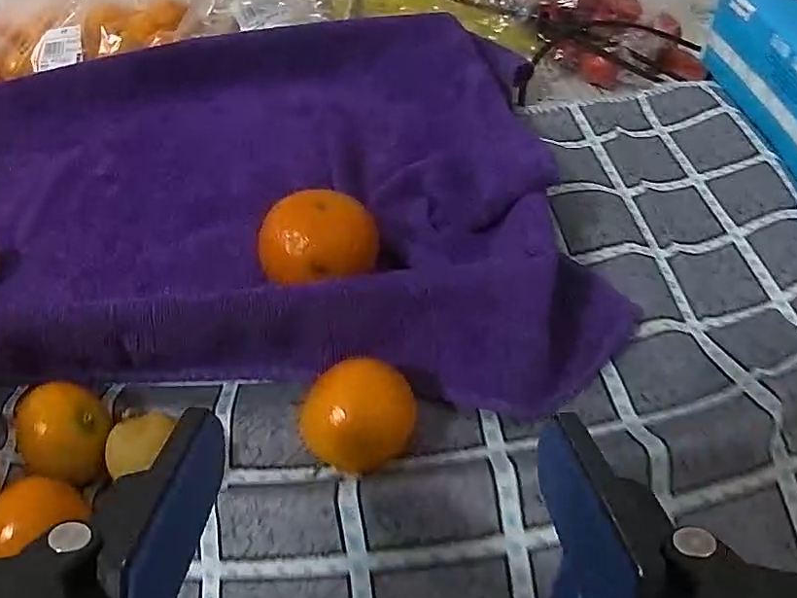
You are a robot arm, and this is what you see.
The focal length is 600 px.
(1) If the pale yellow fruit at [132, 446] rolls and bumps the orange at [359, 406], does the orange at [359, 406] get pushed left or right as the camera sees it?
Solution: Right.
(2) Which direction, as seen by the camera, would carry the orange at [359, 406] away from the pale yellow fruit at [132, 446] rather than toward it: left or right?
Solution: Right.
